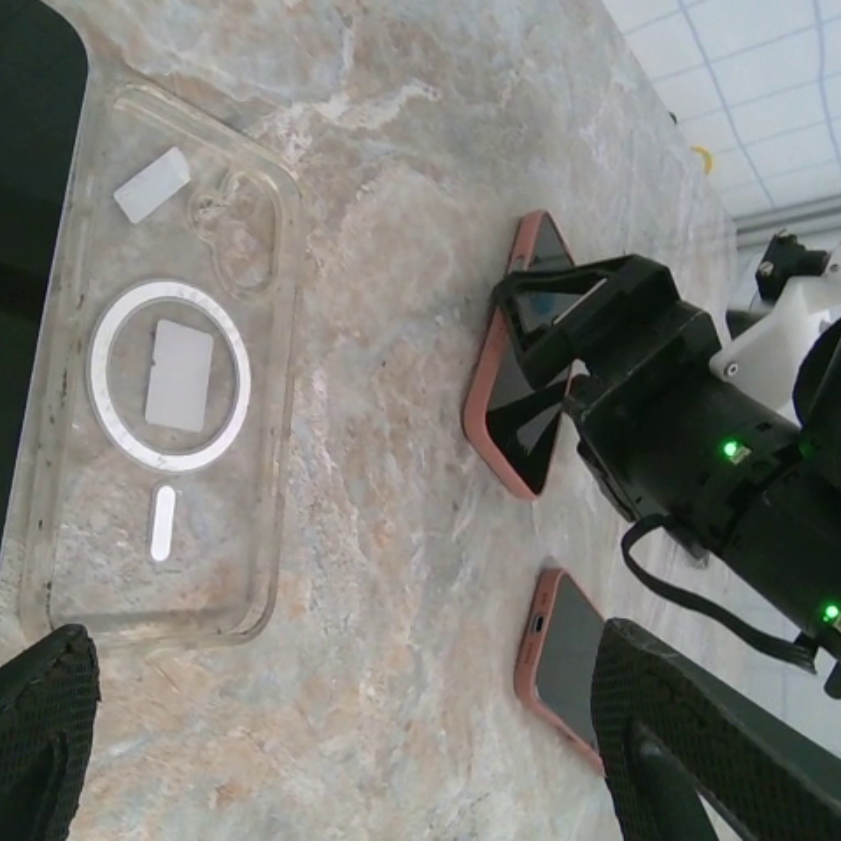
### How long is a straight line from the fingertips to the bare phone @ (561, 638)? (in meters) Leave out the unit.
0.298

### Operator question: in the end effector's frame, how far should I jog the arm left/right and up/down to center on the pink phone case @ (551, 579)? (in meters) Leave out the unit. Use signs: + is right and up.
(0.112, -0.168)

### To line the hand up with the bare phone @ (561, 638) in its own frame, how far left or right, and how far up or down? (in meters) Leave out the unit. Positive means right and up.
(0.116, -0.192)

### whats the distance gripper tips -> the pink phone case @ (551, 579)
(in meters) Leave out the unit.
0.295

